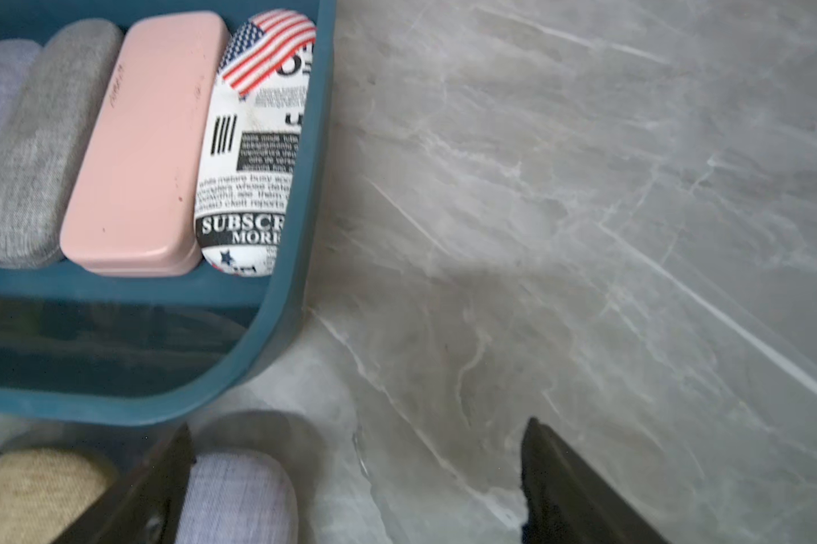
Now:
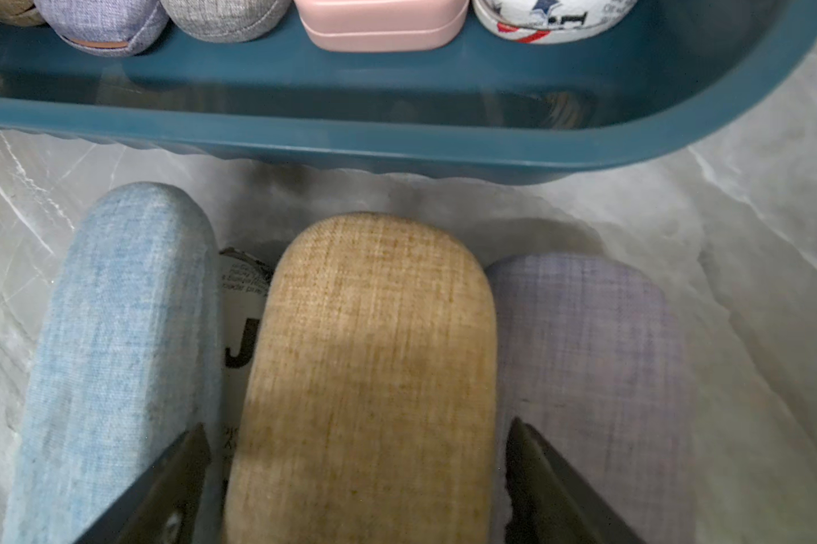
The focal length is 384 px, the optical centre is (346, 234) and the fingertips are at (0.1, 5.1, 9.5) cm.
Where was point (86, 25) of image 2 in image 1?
out of view
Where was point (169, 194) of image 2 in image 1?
out of view
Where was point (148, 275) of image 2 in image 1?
out of view
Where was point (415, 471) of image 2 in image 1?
out of view
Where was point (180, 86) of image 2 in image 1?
out of view
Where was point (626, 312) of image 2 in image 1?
[246, 504]
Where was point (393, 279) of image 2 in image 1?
[27, 511]
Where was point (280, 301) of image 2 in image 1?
out of view
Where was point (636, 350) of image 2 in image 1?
[246, 539]
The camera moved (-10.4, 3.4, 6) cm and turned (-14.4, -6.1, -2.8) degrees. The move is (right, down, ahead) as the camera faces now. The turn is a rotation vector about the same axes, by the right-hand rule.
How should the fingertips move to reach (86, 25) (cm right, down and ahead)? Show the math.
In image 1: out of view, so can't triangulate
Estimated depth ≈ 16.9 cm
Right of the camera ≈ -11.5 cm
Down from the camera ≈ -8.6 cm
From the fingertips = (right, down, depth) - fingertips = (-11.5, -8.6, 16.9) - (0.1, 5.1, 9.5) = (-11.6, -13.7, 7.4) cm
If I closed now, would that point be between the fingertips? no
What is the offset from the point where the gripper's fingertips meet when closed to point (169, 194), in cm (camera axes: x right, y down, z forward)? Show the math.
In image 1: out of view, so can't triangulate
Estimated depth ≈ 10.7 cm
Right of the camera = (x - centre x) · depth / focal length = (169 - 346) · 10.7 / 384 = -4.9 cm
Down from the camera = (y - centre y) · depth / focal length = (194 - 234) · 10.7 / 384 = -1.1 cm
From the fingertips = (right, down, depth) - fingertips = (-4.9, -1.1, 10.7) - (0.1, 5.1, 9.5) = (-5.0, -6.2, 1.2) cm
If I closed now, would that point be between the fingertips? no
